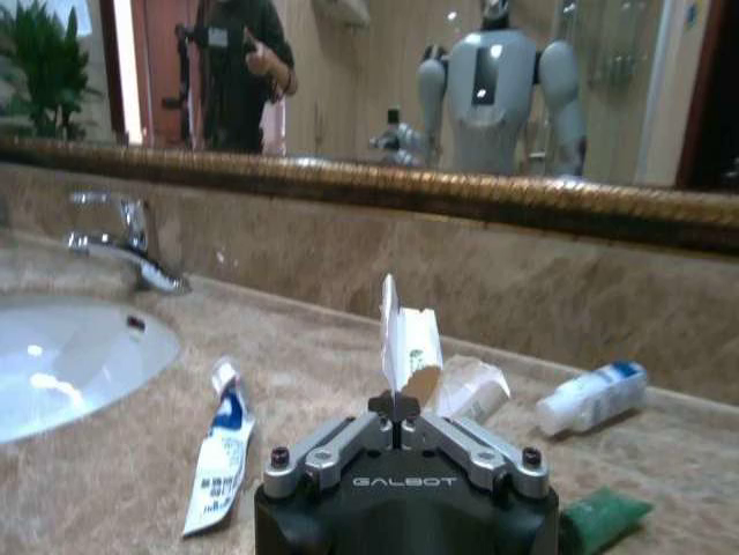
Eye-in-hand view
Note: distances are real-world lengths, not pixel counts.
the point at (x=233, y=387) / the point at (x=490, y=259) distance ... 33.5 centimeters
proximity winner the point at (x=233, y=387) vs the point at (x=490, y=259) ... the point at (x=233, y=387)
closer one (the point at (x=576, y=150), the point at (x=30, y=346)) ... the point at (x=30, y=346)
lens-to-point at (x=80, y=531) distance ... 25.5 centimeters
